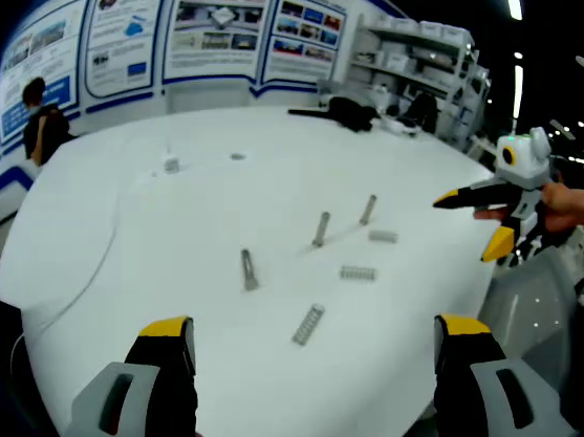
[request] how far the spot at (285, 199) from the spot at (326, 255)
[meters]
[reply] Looks like 0.146 m.
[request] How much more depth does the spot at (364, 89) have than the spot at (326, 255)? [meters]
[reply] It's 2.180 m farther away.
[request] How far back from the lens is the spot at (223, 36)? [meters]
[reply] Estimated at 1.455 m.
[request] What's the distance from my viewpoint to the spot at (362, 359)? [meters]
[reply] Around 0.201 m.
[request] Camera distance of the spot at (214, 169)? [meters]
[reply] The depth is 0.471 m.
